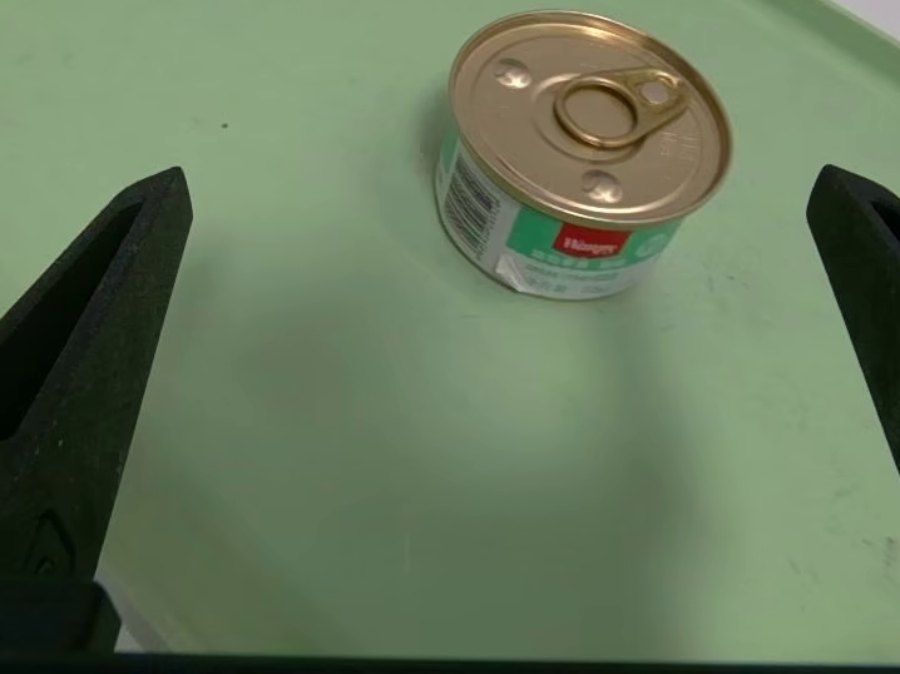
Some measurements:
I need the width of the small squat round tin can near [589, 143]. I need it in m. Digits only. 0.061
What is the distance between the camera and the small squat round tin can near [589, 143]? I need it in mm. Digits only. 180
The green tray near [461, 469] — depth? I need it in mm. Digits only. 167
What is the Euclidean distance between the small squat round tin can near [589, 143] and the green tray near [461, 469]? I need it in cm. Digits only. 7.5
